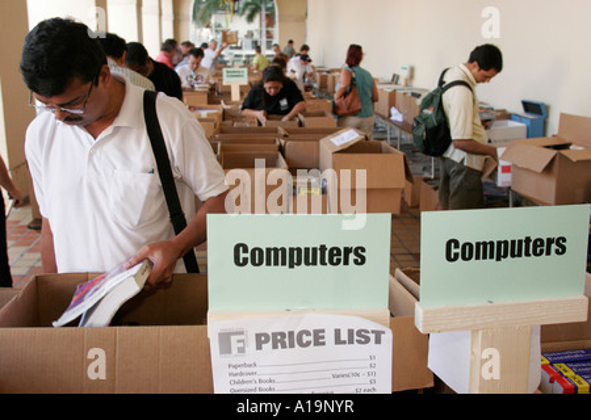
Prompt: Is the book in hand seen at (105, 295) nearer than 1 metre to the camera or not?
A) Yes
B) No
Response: B)

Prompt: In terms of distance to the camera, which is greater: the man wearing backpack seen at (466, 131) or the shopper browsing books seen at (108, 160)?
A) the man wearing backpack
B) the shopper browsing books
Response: A)

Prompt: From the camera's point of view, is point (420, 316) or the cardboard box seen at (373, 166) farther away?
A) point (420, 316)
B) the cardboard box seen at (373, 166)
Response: B)

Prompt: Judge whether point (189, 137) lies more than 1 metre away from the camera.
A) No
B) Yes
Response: B)

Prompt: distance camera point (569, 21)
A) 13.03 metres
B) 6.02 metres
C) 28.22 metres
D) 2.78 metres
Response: B)

